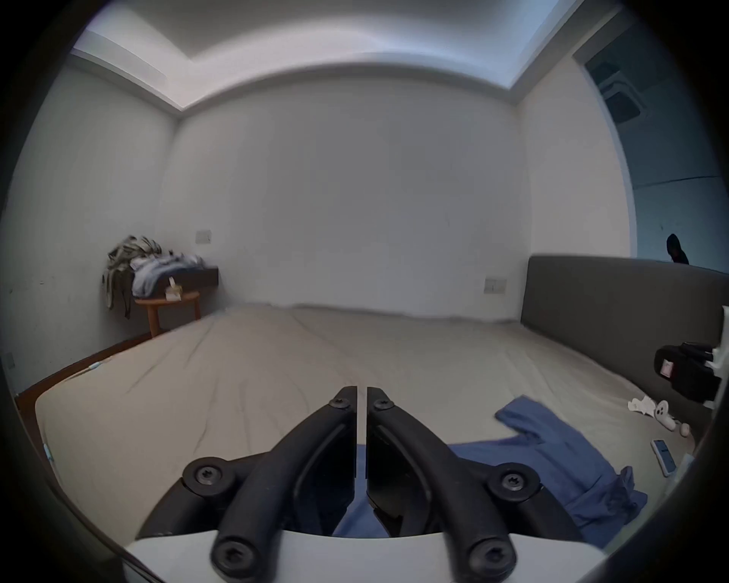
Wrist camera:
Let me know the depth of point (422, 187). roughly 1.26 m
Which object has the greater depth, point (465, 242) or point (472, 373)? point (465, 242)
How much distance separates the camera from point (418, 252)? roughly 1.33 m
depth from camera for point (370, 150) roughly 1.24 m
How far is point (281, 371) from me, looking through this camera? roughly 0.61 m
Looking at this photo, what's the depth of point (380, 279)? roughly 1.37 m
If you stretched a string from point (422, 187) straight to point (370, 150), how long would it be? roughly 0.43 m
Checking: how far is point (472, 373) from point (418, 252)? roughly 0.86 m
